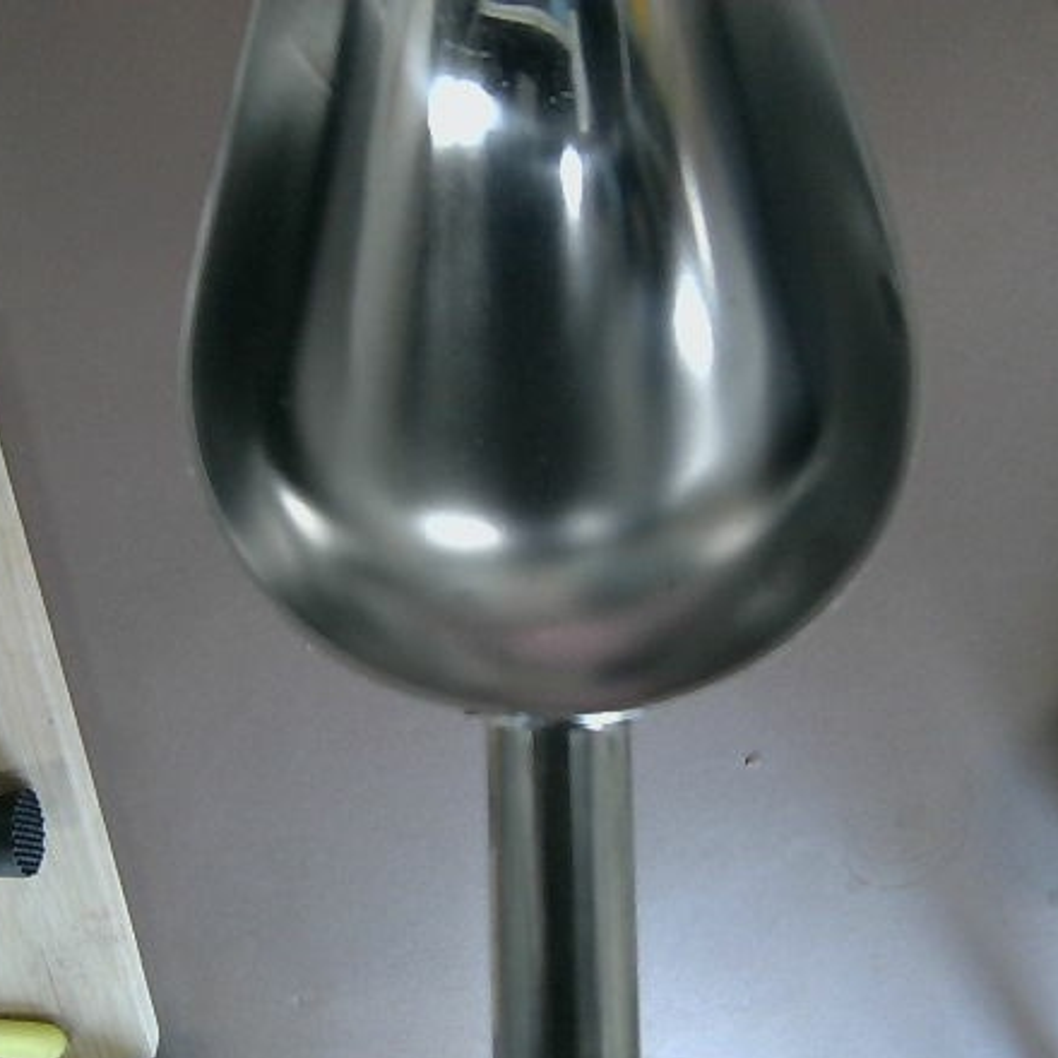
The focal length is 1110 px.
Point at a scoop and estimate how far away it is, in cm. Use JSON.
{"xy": [551, 335], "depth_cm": 10.3}
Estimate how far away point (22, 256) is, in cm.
34.6
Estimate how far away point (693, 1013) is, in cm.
54.4
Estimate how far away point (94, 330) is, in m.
0.359
